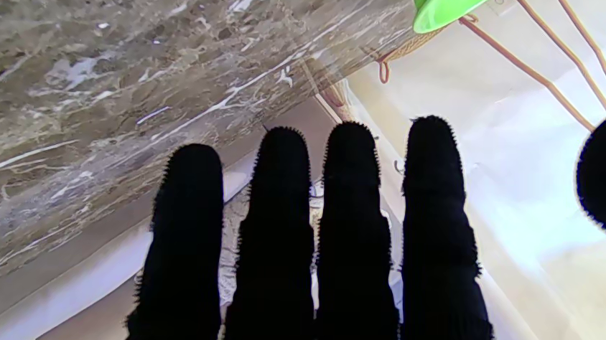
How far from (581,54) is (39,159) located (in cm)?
74.7

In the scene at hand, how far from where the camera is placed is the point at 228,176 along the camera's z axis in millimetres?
514

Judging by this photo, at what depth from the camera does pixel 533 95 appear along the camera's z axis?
1.948 ft

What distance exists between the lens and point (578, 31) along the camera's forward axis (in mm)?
627

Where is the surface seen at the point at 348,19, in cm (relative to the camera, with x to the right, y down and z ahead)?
(4.1, -13.2, 34.2)

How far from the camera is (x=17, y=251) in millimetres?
428

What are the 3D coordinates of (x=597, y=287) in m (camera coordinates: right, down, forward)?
(0.417, 0.167, 0.515)

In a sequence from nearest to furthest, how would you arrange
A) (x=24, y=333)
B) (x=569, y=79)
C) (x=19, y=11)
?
(x=19, y=11)
(x=24, y=333)
(x=569, y=79)

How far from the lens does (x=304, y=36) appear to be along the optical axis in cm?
32.1

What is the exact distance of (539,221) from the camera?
536 millimetres

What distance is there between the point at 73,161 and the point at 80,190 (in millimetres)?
75

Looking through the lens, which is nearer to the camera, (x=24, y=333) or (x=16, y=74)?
(x=16, y=74)

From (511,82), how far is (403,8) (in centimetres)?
30.1

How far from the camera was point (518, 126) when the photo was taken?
1.894 ft

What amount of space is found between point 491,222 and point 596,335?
205mm

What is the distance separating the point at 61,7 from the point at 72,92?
7.0cm

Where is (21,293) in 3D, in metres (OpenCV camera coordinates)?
(-0.317, 0.141, 0.468)

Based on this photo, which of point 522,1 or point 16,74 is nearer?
point 16,74

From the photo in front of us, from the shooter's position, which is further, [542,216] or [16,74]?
[542,216]

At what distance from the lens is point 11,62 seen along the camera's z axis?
6.86 inches

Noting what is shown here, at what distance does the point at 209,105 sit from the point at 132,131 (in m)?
0.07

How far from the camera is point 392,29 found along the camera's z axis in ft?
1.48

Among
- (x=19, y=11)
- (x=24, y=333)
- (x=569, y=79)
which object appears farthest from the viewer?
(x=569, y=79)
